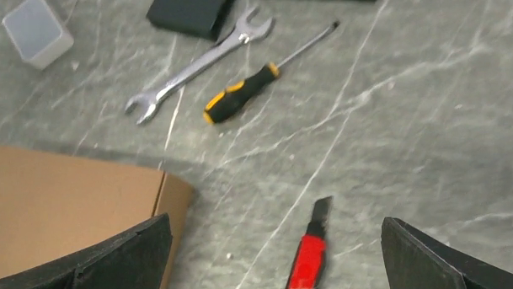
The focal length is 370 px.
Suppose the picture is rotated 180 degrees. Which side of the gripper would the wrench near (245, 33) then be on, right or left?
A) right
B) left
A
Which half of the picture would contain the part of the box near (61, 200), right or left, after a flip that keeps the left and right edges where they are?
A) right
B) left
B
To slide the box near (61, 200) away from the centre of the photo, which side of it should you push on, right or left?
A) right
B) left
A
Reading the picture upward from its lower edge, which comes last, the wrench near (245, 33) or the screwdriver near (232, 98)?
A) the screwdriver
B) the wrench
B
